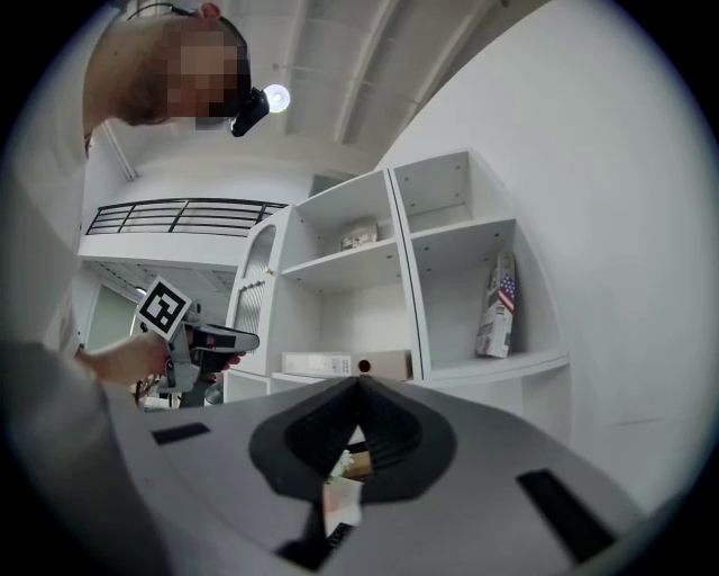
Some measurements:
Of the surface at (320,163) and the surface at (431,372), the camera is closer to the surface at (431,372).
From where the picture was taken, the surface at (218,273) is about 80.2 inches away.
The surface at (248,349) has a depth from the camera of 8.5 inches.
The camera sees the surface at (452,317) at a depth of 19.5 inches.
Of the surface at (330,262) and the surface at (319,133), the one with the larger depth is the surface at (319,133).
